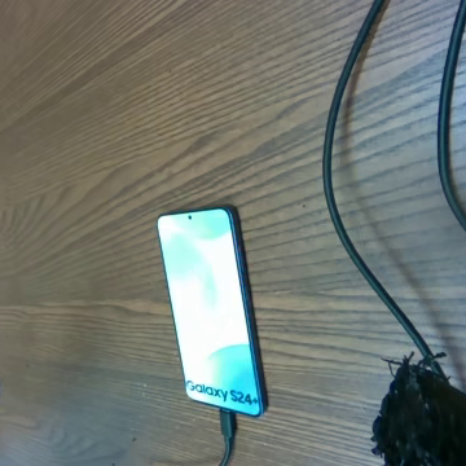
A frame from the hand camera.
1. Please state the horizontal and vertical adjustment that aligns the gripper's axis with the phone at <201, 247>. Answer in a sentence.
To center the phone at <201, 247> on the tool axis, the gripper moves 9 millimeters right and 72 millimeters down.
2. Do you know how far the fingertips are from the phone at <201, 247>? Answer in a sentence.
The phone at <201, 247> lies roughly 223 millimeters from the fingertips.
